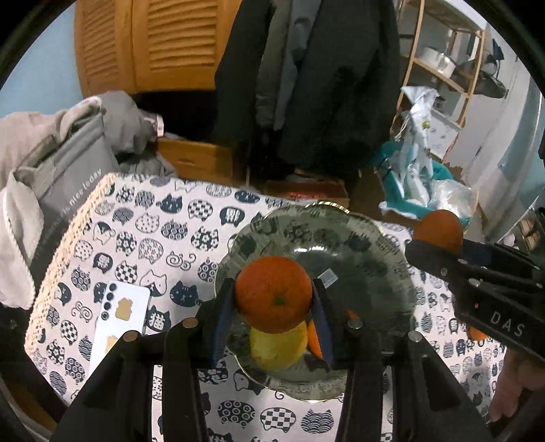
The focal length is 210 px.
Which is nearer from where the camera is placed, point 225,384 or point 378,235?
point 225,384

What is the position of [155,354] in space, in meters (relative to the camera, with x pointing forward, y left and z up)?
(0.060, 0.044, -0.048)

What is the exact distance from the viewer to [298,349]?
181 mm

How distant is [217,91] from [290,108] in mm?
197

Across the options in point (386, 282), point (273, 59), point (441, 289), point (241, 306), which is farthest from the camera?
point (273, 59)

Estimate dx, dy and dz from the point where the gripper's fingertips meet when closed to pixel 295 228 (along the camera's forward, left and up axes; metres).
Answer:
(0.182, -0.038, 0.036)

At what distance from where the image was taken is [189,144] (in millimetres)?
674

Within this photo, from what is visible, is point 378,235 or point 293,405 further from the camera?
point 378,235

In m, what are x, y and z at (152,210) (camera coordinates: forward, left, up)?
(0.303, 0.195, 0.030)

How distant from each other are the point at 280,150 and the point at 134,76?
0.596m

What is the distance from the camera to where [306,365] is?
0.214 meters

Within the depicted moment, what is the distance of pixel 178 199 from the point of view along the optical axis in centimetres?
31.7

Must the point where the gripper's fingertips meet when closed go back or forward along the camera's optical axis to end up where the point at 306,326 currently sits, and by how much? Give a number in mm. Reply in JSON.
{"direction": "forward", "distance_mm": 77}

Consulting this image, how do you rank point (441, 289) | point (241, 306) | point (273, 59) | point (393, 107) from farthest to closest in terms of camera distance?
point (393, 107)
point (273, 59)
point (441, 289)
point (241, 306)

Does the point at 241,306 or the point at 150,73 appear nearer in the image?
the point at 241,306

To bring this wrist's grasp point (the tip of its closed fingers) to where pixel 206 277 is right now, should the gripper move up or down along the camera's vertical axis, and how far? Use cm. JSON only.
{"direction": "down", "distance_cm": 3.0}

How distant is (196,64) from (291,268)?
0.632 metres

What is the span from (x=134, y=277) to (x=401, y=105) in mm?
855

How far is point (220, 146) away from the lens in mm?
664

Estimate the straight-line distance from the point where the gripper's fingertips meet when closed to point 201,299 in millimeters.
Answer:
162

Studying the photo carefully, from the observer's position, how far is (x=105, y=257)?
24.8 centimetres

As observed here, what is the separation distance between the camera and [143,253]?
0.884 feet

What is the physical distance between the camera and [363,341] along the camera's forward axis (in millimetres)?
62

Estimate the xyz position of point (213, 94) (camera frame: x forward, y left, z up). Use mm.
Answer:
(610, 203, 480)

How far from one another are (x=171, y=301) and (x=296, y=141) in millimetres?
415

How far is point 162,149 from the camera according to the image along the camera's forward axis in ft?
2.294

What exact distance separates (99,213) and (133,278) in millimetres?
145
